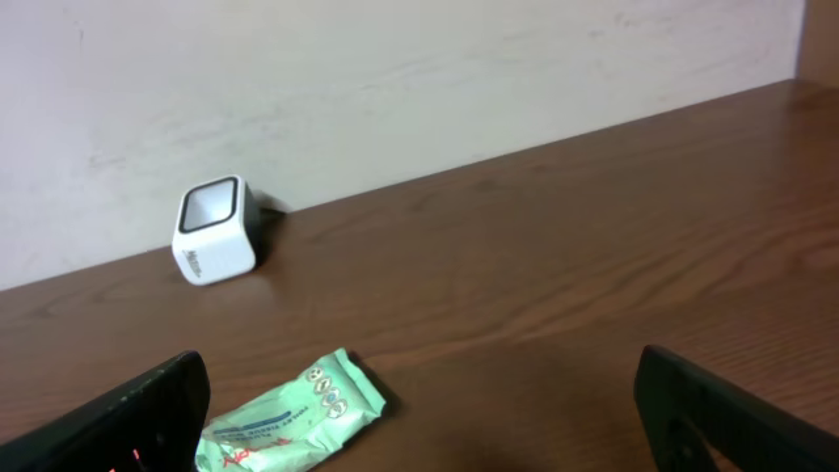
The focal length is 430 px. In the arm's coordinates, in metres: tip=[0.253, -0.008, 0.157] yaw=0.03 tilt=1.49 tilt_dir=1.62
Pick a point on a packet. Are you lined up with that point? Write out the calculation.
Packet: pixel (281, 433)
Where the gripper would land, going straight down: below the picture
Error right in the picture ≈ -0.126 m
Error up in the picture ≈ 0.105 m
Picture right, in the arm's axes = (cos(yaw), sin(yaw)) = (cos(0.03), sin(0.03)) = (1.000, 0.030)
Picture up, in the arm's axes = (-sin(yaw), cos(yaw)) = (-0.030, 1.000)
Move = error right * picture right + error up * picture up = -0.126 * (1.000, 0.030) + 0.105 * (-0.030, 1.000) = (-0.129, 0.101) m
Goal = tip + move = (0.253, -0.008) + (-0.129, 0.101) = (0.124, 0.093) m
Distance to move = sqrt((-0.129)^2 + 0.101^2) = 0.164 m
Lined up (within 0.02 m)? 0.164 >= 0.02, so no
